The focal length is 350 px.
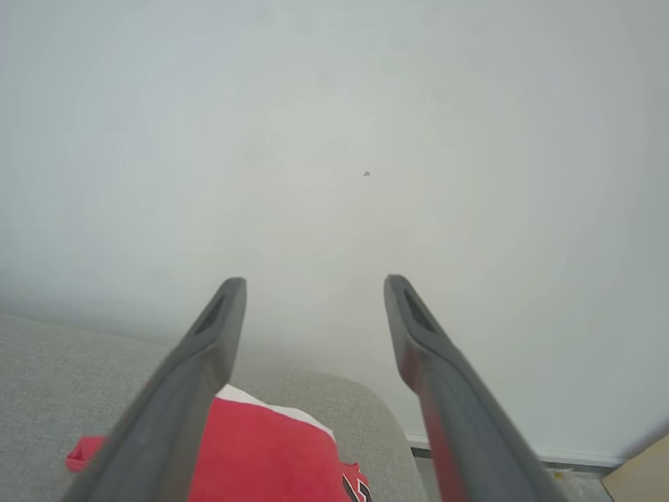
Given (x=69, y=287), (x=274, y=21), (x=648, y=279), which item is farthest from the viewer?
(x=648, y=279)

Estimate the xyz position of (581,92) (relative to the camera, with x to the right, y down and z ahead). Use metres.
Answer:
(0.266, -0.170, 0.389)

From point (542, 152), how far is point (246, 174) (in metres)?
0.341

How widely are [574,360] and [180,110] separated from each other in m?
0.680

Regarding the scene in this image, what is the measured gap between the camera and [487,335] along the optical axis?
0.530 metres

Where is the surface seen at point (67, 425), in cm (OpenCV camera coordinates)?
(-20.7, 13.4, 25.2)

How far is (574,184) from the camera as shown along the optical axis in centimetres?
43.8

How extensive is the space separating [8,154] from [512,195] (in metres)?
0.570

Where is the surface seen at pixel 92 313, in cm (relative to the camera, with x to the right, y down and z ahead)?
(-32.3, 8.3, 45.2)

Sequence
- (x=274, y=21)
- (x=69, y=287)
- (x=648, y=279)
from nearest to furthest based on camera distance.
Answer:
(x=274, y=21)
(x=69, y=287)
(x=648, y=279)

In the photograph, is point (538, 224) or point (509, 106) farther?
point (538, 224)

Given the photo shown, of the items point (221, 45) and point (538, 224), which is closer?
point (221, 45)

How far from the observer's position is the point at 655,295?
531mm

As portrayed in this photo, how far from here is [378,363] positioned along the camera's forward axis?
534 millimetres

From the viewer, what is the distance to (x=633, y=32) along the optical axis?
0.364 metres

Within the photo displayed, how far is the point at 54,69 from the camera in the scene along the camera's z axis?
0.336m

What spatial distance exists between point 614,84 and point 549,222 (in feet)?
0.533

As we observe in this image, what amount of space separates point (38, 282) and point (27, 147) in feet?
0.557

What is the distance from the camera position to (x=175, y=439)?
0.060 metres

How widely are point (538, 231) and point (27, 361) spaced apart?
57.6 centimetres

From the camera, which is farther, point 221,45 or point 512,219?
point 512,219

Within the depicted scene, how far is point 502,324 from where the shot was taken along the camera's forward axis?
524mm

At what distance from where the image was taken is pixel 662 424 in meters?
0.684
